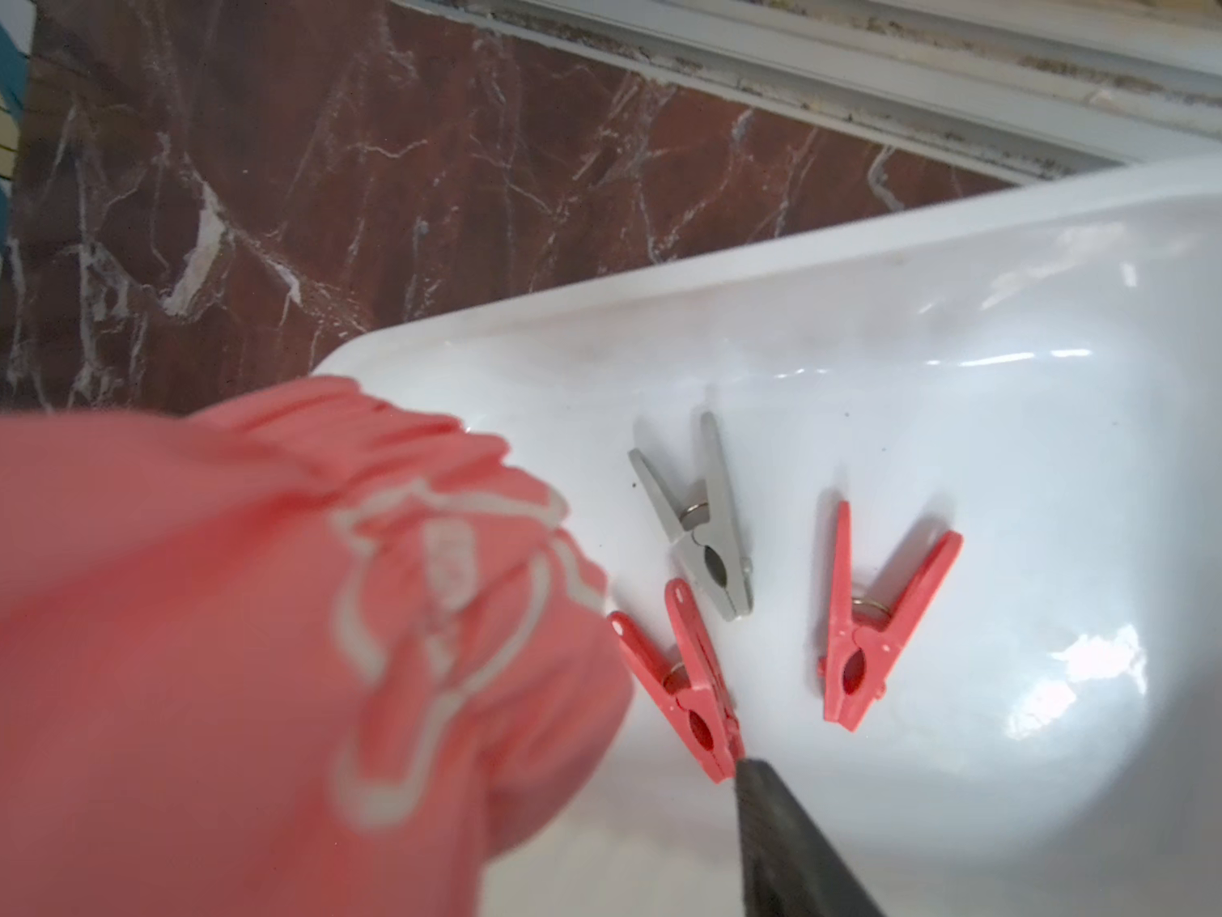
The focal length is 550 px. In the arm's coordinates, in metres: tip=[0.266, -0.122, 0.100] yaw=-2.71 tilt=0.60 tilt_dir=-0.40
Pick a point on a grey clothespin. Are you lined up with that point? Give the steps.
Grey clothespin: at (705, 523)
Going straight down, the gripper lands at: (700, 655)
Gap right in the image ≈ 0.000 m
Gap up in the image ≈ 0.036 m
Image right, in the arm's axes = (cos(yaw), sin(yaw)) = (cos(-2.71), sin(-2.71)) = (-0.908, -0.418)
Image up, in the arm's axes = (-sin(yaw), cos(yaw)) = (0.418, -0.908)
Move = gap right * image right + gap up * image up = 0.000 * (-0.908, -0.418) + 0.036 * (0.418, -0.908) = (0.015, -0.033) m
Target = tip + move = (0.266, -0.122) + (0.015, -0.033) = (0.281, -0.155) m
Distance to move = sqrt(0.015^2 + (-0.033)^2) = 0.036 m
Lined up (within 0.02 m)? 0.036 >= 0.02, so no
